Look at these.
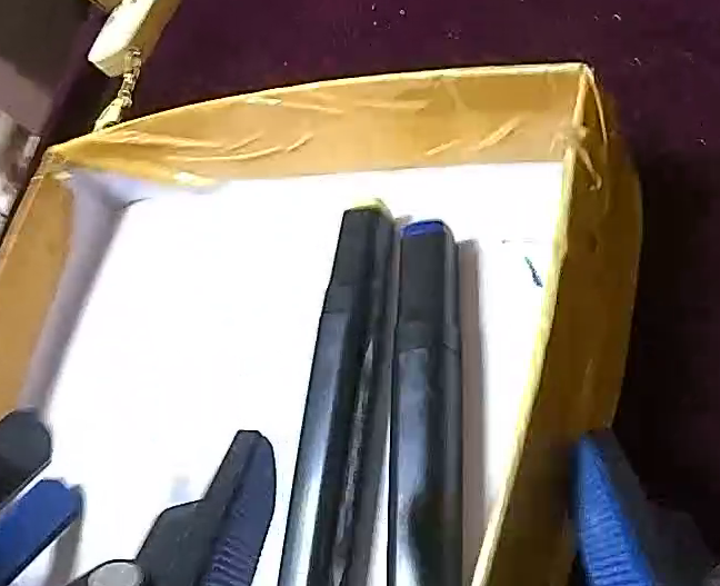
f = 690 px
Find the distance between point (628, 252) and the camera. 13.6 centimetres
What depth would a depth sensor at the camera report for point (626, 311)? 13.5 centimetres
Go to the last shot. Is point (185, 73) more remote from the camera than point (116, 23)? no
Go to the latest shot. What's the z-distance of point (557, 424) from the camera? 11.6 centimetres
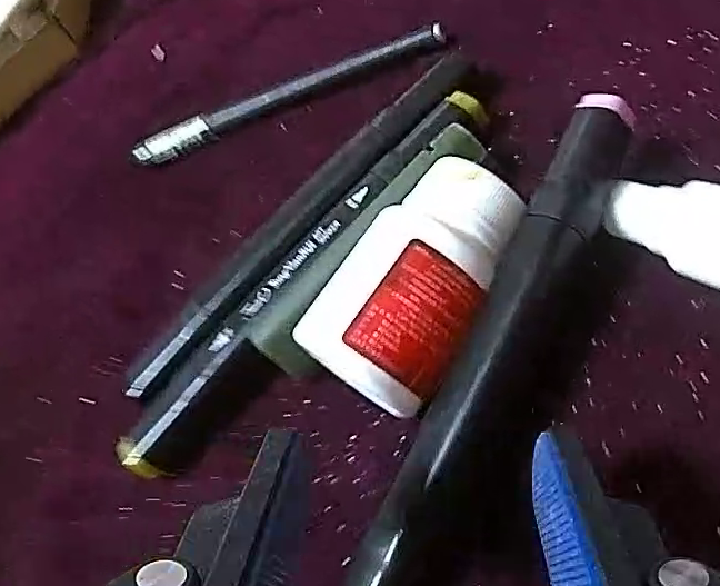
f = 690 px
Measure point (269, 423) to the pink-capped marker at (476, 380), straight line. 7.0 centimetres
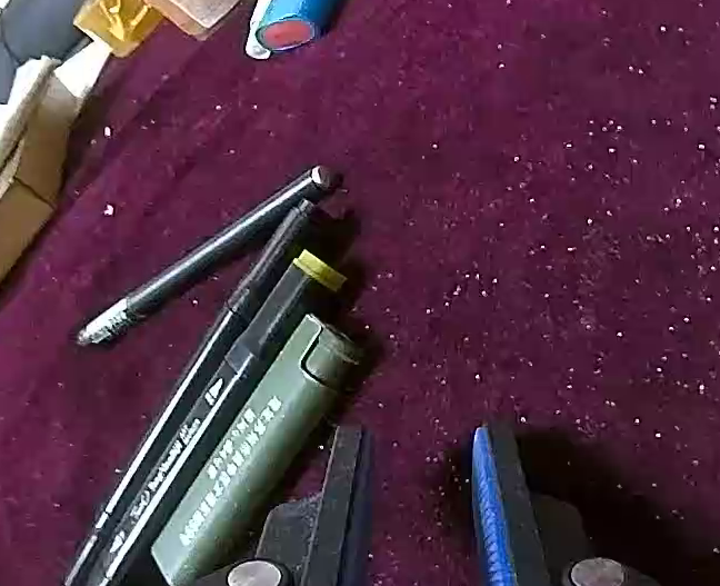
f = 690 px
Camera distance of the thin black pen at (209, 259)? 23.4 centimetres
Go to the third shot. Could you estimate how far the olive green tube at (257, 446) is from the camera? 15.8 centimetres
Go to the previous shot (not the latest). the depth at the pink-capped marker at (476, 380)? 14.1 centimetres
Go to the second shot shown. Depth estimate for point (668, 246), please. 13.8 centimetres
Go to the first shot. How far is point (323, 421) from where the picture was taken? 16.2 centimetres
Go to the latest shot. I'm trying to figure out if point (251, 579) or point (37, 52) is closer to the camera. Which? point (251, 579)
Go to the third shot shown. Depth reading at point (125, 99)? 44.0 centimetres
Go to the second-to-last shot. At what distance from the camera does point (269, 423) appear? 18.7 centimetres
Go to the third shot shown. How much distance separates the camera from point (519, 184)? 15.7 centimetres
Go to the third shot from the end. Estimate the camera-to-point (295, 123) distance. 19.4 centimetres
